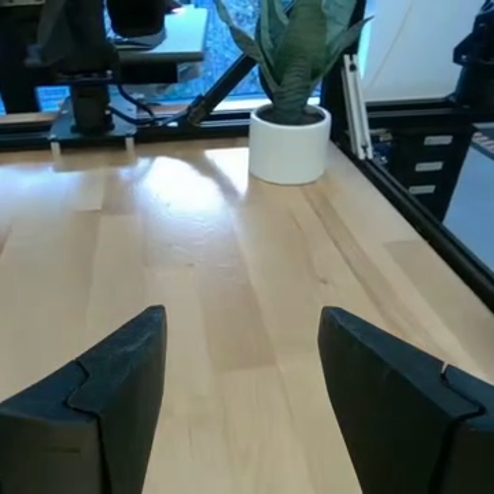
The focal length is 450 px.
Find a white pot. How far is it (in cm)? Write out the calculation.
Location: (287, 146)
Endpoints: (250, 143), (327, 146)
Span in pixels = sqrt((327 - 250)^2 + (146 - 143)^2) = 77 px
Physical span ≈ 9.2 cm
Depth = focal length * physical span / span in pixels = 450 * 9.2 / 77 = 53.8 cm
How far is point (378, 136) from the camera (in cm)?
69.7
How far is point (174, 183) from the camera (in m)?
0.56
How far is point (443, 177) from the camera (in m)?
0.74
